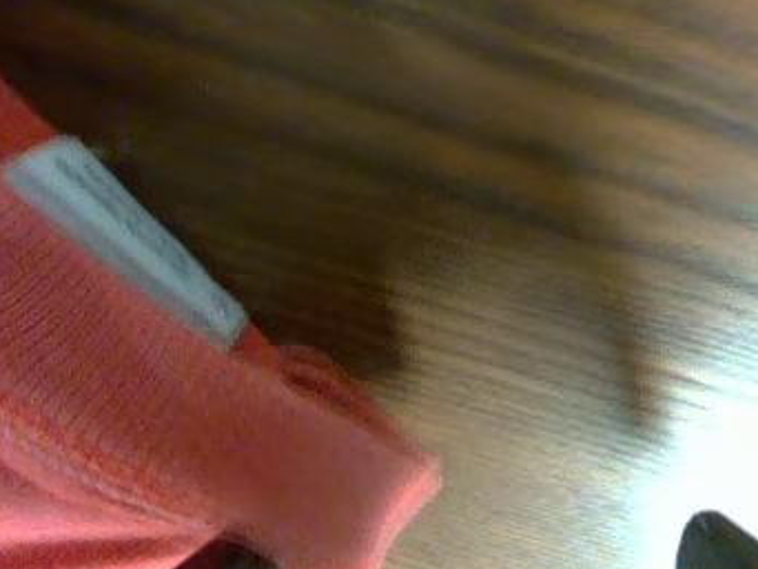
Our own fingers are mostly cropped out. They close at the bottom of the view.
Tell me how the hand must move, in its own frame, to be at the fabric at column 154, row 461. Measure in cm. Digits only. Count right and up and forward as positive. (-4.0, 1.5, -0.2)
